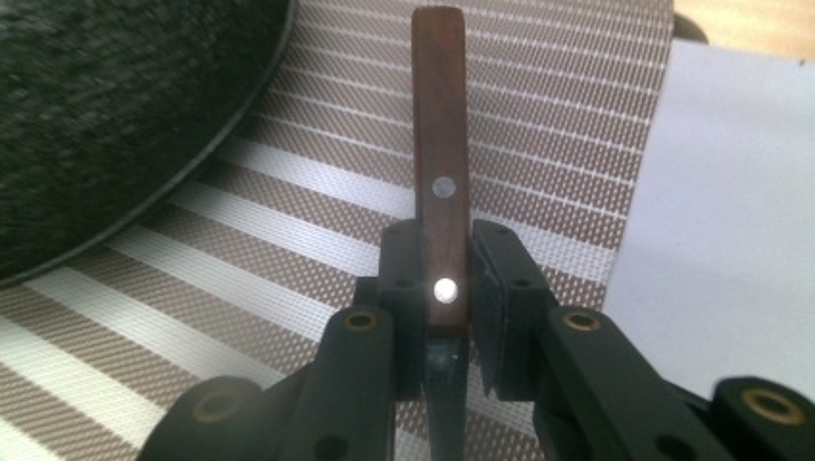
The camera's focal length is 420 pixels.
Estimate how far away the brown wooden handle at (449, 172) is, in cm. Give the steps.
Physical span ≈ 1.1 cm
Endpoints: (417, 173), (468, 172)
Span in pixels = sqrt((468 - 417)^2 + (173 - 172)^2) = 51 px
Distance from the camera = focal length * physical span / span in pixels = 420 * 1.1 / 51 = 9.1 cm
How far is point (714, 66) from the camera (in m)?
0.14
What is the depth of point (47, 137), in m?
0.16
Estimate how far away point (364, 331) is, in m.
0.07
